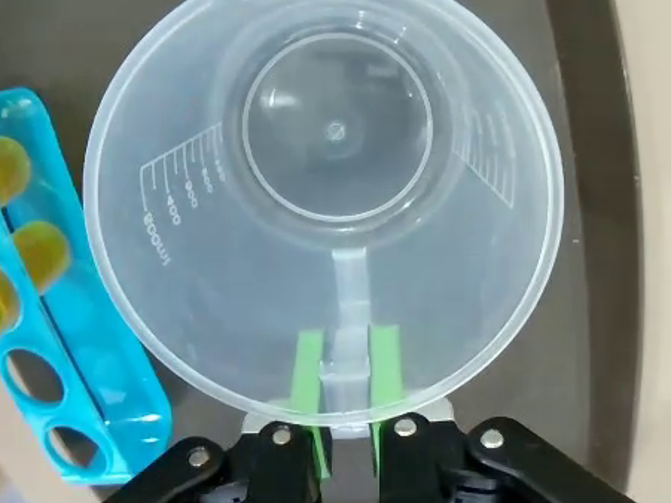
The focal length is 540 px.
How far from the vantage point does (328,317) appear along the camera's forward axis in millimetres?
152

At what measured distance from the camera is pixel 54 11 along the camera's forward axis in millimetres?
188

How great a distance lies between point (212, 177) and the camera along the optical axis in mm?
163

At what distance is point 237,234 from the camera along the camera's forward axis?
16.7 centimetres

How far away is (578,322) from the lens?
245mm

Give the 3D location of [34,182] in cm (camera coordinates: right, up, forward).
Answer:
(-12.4, 2.7, 19.9)

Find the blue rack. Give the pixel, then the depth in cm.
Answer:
[76,329], 20.3 cm

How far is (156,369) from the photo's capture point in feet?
0.832

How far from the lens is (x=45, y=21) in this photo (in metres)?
0.189

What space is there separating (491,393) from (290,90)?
0.177 metres

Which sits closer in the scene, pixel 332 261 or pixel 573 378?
pixel 332 261

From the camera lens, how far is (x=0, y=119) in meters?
0.177

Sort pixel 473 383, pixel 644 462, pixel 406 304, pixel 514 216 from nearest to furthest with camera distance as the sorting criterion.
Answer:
pixel 514 216 → pixel 406 304 → pixel 473 383 → pixel 644 462

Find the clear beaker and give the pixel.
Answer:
[329, 165]

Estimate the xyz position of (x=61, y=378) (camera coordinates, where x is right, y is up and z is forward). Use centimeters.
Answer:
(-10.5, -5.1, 18.7)

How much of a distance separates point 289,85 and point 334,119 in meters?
0.020

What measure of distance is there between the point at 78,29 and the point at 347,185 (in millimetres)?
128

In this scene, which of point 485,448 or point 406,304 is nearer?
point 485,448

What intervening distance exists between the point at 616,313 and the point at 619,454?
9.1 centimetres
